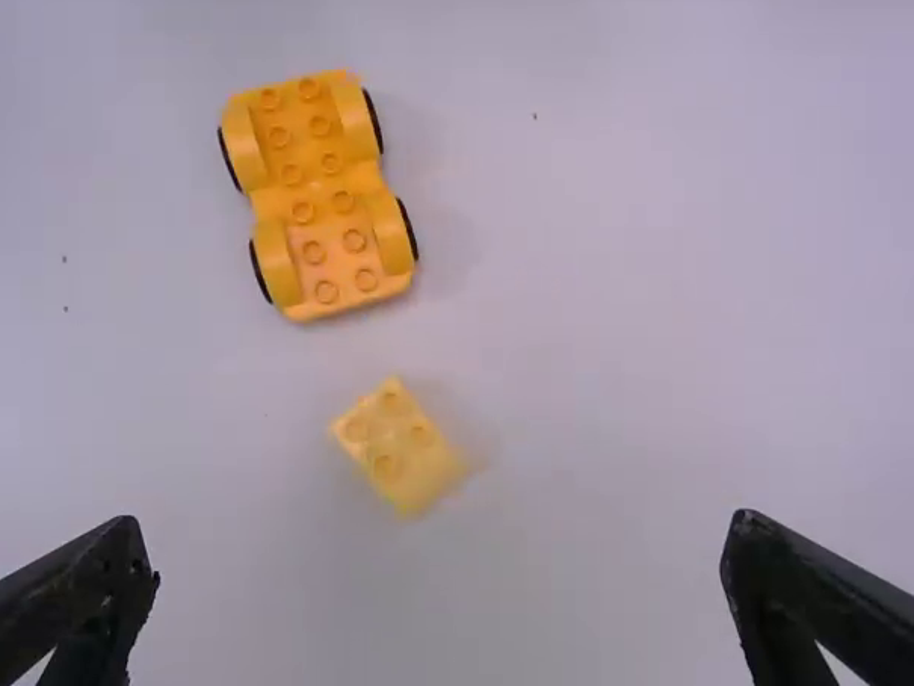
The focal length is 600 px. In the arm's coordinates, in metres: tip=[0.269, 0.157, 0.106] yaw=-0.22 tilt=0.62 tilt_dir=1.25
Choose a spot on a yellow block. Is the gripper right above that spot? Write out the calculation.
Yellow block: at (401, 446)
Going straight down, the gripper lands at: (412, 481)
Error right in the picture ≈ -0.004 m
Error up in the picture ≈ 0.013 m
Picture right, in the arm's axes = (cos(yaw), sin(yaw)) = (cos(-0.22), sin(-0.22)) = (0.976, -0.218)
Picture up, in the arm's axes = (-sin(yaw), cos(yaw)) = (0.218, 0.976)
Move = error right × picture right + error up × picture up = -0.004 × (0.976, -0.218) + 0.013 × (0.218, 0.976) = (-0.001, 0.014) m
Target = tip + move = (0.269, 0.157) + (-0.001, 0.014) = (0.268, 0.171) m
Distance to move = √((-0.001)² + 0.014²) = 0.014 m
Lined up (within 0.02 m)? 0.014 < 0.02, so yes
